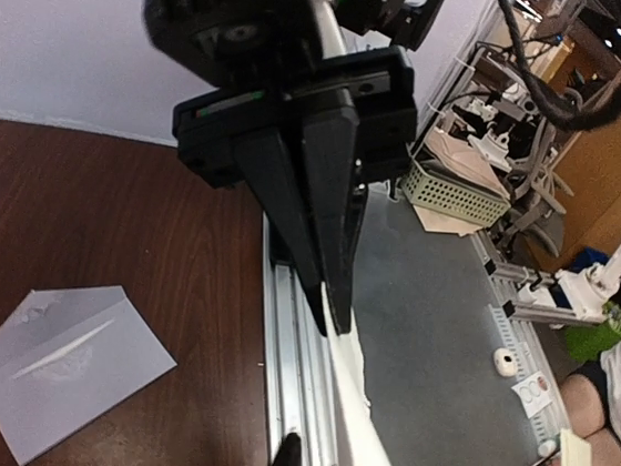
Question: How far is the spot at (509, 59) from where the picture was taken?
Answer: 22.6 inches

Question: What's the distance from my viewpoint to the spot at (82, 382)?
Answer: 13.1 inches

Question: The spot at (145, 456) from the spot at (82, 382), distance?
Answer: 4.2 inches

Question: What's the z-distance of the spot at (311, 234) from the camera?
Answer: 5.3 inches

